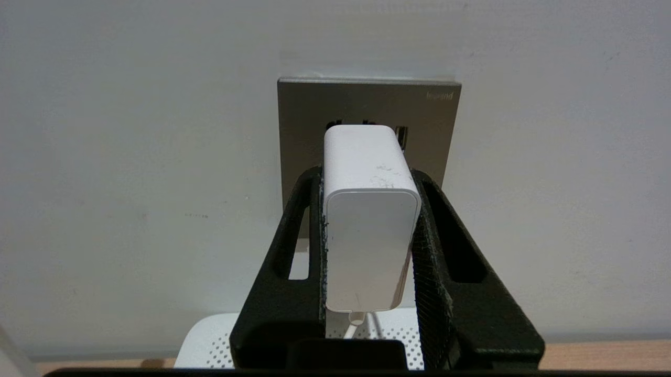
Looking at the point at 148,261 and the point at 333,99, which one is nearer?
the point at 333,99

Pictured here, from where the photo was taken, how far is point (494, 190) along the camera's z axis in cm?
20.2

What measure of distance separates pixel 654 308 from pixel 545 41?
23.4 centimetres

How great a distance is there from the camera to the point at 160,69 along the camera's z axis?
16.2 cm

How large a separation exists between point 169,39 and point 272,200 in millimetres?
96

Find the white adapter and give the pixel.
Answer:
[369,230]

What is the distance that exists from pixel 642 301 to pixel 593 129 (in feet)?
0.527

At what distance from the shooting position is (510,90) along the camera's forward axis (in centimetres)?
17.5

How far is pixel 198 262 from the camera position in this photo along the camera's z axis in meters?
0.216

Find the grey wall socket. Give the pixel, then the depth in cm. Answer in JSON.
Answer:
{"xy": [367, 102], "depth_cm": 16.7}

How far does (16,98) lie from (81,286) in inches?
4.78

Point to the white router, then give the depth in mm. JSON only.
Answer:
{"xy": [207, 343], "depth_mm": 220}

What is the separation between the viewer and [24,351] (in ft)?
0.795

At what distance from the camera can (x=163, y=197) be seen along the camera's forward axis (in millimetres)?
193

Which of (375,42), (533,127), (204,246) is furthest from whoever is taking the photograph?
(204,246)

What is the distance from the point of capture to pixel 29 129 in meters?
0.172

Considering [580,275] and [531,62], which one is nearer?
[531,62]

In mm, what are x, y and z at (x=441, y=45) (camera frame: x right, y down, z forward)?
(50, -72, 163)

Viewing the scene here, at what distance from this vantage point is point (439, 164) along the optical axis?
0.606 feet

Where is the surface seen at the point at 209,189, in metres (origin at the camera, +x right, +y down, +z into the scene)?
(-0.072, -0.002, 0.192)
